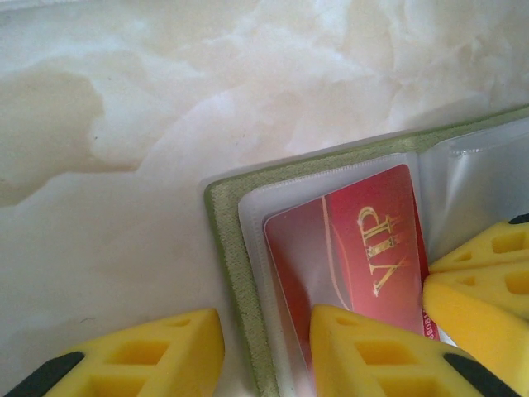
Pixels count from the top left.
How much approach distance remains between the fingertips and the red credit card in centimetres? 1.5
do i go right to grab the red credit card? (yes/no) Yes
